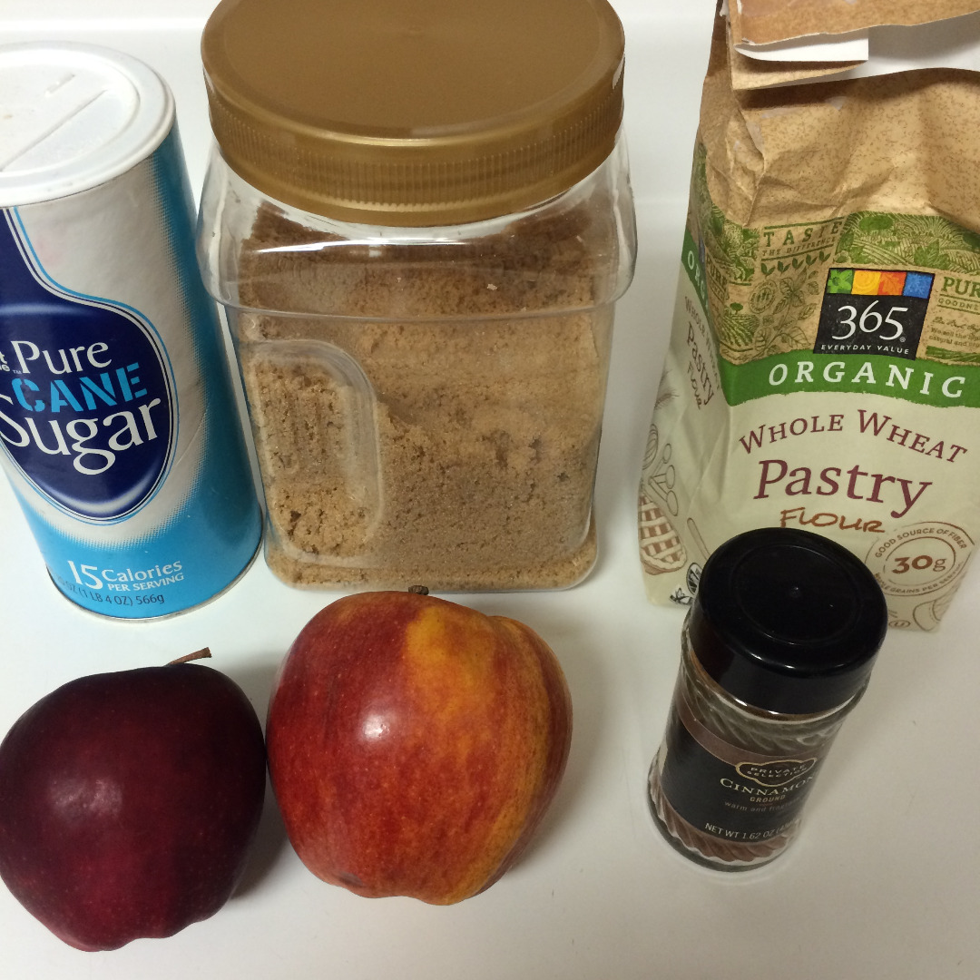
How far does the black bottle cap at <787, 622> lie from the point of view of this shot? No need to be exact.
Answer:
42 cm
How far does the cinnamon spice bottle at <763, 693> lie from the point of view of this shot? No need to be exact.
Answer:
42 cm
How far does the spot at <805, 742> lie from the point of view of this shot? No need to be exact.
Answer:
44 cm
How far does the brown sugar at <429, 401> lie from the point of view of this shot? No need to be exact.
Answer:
49 cm
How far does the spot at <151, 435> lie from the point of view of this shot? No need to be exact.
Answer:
49 cm
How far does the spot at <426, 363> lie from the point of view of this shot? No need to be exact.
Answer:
48 cm
